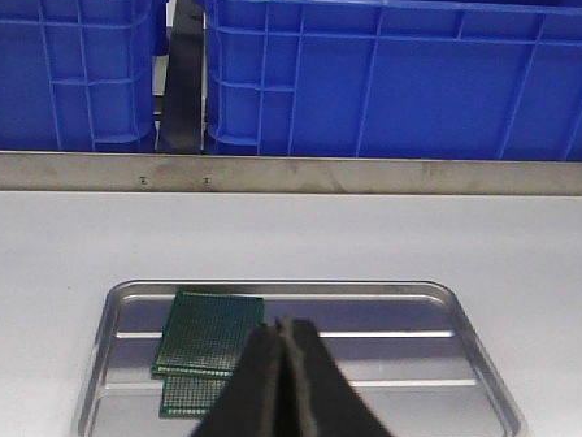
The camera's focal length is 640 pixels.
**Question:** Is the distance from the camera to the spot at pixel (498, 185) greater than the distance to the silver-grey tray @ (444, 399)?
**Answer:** Yes.

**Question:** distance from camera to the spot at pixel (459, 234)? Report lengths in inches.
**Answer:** 21.5in.

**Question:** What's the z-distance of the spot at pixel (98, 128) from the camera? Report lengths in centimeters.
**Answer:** 55.5cm.

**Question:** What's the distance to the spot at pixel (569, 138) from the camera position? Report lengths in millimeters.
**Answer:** 604mm.

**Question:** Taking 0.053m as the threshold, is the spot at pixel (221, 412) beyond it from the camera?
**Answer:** Yes.

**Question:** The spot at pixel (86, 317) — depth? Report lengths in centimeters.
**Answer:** 41.8cm.

